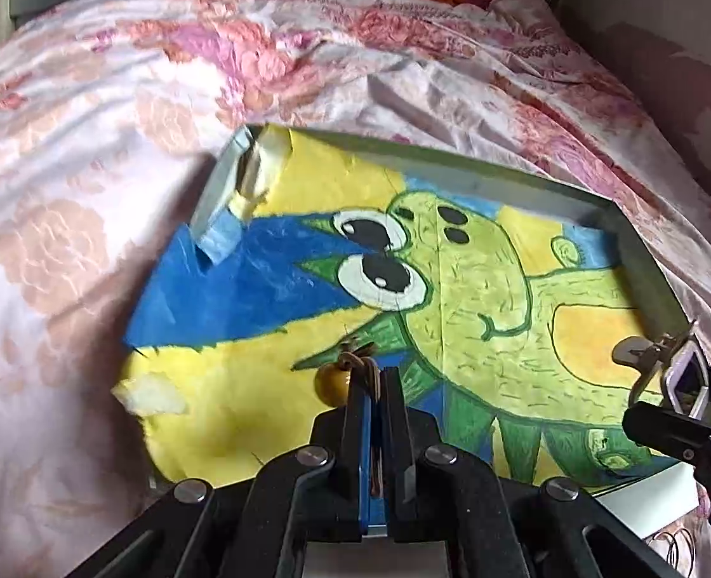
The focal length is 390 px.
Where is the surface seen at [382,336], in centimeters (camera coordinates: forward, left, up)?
(21.2, -1.5, -2.6)

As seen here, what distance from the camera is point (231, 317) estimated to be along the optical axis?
0.647 feet

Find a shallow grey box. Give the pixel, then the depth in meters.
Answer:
(642,270), 0.283 meters

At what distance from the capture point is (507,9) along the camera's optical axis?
0.97m

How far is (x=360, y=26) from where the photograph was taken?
2.528ft

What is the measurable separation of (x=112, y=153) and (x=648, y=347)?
324 millimetres

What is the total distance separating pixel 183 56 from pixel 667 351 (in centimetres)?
45.5

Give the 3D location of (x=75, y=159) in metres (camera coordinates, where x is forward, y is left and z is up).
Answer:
(0.186, 0.174, 0.078)

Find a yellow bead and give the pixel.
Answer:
(331, 385)

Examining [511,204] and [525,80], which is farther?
[525,80]

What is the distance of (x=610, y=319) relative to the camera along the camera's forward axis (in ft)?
0.85

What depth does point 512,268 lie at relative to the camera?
10.63 inches

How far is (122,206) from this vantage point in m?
0.19

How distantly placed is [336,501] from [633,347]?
0.17 meters

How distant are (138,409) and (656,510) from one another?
0.28 meters

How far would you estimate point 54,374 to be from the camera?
0.458 feet

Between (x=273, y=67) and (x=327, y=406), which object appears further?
(x=273, y=67)

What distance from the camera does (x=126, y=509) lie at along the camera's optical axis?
4.97 inches

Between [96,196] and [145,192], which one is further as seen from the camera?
[145,192]
